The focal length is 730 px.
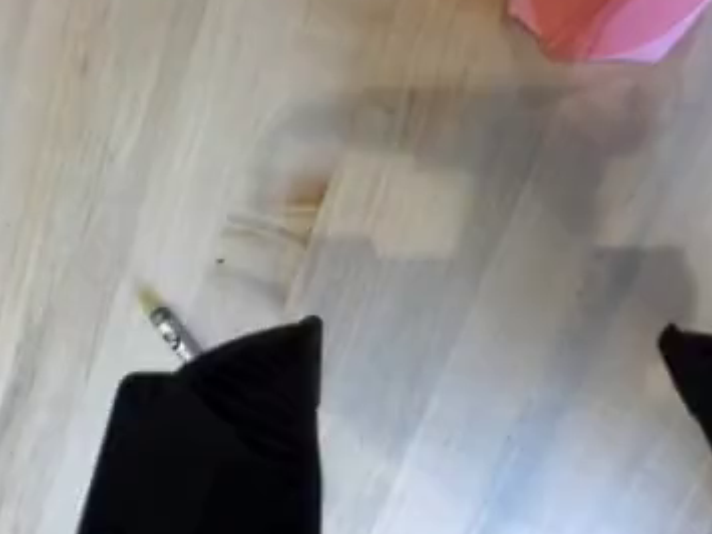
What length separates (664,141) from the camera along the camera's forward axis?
0.36m

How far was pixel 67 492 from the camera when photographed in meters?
0.43

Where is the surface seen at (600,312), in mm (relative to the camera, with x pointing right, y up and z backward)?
(124, -23, -375)

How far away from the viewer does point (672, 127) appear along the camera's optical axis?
362 mm

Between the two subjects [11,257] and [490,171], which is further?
[11,257]

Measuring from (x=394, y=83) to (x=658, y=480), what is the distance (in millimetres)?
245

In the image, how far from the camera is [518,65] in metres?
0.37

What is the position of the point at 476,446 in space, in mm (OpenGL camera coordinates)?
(64, -96, -390)

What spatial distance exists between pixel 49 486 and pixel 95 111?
223 millimetres

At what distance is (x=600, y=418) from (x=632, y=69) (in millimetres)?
174

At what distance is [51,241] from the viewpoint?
409 mm

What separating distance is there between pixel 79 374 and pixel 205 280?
9.7 centimetres

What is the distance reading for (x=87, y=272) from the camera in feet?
1.34

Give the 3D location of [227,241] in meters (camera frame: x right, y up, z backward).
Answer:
(-0.070, 0.013, -0.396)

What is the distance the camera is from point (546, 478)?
1.269ft

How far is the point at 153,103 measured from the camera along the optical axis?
0.39 m

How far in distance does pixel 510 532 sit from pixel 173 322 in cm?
21.7

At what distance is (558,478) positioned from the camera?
38.6 centimetres

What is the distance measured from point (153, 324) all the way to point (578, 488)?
0.25 meters
